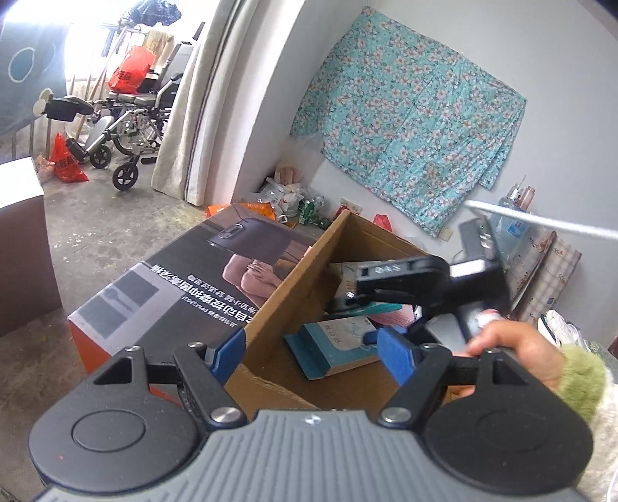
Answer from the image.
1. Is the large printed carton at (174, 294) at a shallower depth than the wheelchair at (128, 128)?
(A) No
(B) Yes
(B)
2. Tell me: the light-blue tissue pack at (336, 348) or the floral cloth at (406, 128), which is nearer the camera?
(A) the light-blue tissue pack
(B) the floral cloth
(A)
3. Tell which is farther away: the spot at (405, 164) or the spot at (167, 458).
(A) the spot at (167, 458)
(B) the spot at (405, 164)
(B)
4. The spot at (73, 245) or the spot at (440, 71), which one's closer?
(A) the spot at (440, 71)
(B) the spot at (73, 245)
(B)
